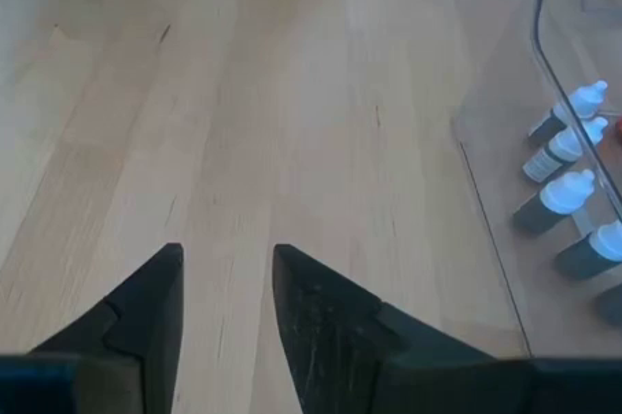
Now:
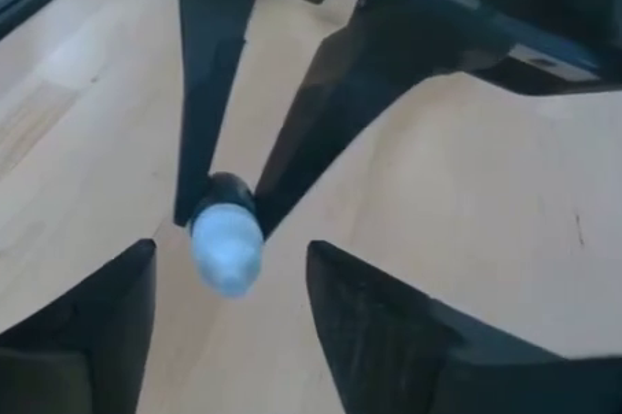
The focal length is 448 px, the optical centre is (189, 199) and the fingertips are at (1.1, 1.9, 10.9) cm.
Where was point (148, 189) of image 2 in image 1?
[29, 152]
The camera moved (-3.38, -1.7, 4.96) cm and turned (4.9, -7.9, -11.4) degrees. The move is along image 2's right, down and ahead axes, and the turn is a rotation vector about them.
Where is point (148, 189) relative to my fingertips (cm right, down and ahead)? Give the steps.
Match in image 1: (29, 152)
Lens distortion: small
Without the rotation = (29, 152) rotated by (-4.9, 7.9, 11.4) degrees = (104, 168)
Parallax in x = 104 − 148 = -44 px
Pixels from centre = 104 − 189 = -85 px
Depth = (focal length × move right − pixels from centre × move ahead) ÷ parallax = (448 × (-3.38) − (-85) × 4.96) ÷ (-44) = (-1514.24 − (-421.6)) ÷ (-44) = -1092.64 ÷ (-44) = 24.8 cm
Right of the camera = (x − centre x) × depth ÷ focal length = (148 − 189) × 24.8 ÷ 448 = -2.3 cm
Down from the camera = (y − centre y) × depth ÷ focal length = (189 − 199) × 24.8 ÷ 448 = -0.6 cm
Offset = (right, down, depth) − fingertips = (-2.3, -0.6, 24.8) − (1.1, 1.9, 10.9) = (-3.4, -2.5, 13.9) cm
Would closing now pinch that exact spot? no
